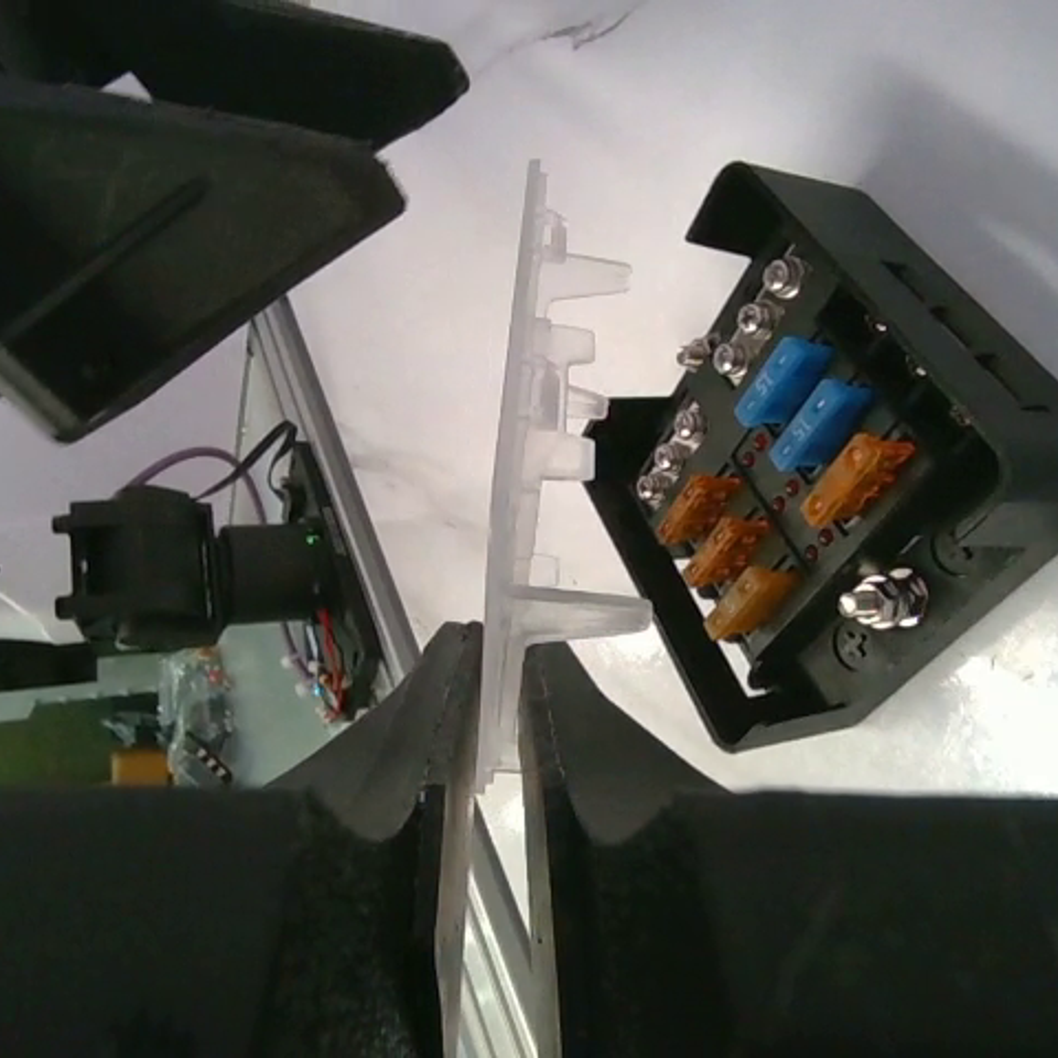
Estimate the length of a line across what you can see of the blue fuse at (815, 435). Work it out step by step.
True size ≈ 1.8 cm
Endpoints: (789, 471), (852, 385)
Size in pixels = sqrt((852 - 789)^2 + (471 - 385)^2) = 107 px
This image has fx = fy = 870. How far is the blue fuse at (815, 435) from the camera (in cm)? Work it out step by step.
Distance from the camera = focal length * true size / size in pixels = 870 * 1.8 / 107 = 14.6 cm
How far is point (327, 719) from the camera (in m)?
0.56
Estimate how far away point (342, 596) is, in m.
0.51
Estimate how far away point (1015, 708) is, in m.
0.15
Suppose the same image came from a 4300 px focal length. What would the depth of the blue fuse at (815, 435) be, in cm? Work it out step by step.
Distance from the camera = focal length * true size / size in pixels = 4300 * 1.8 / 107 = 72.3 cm
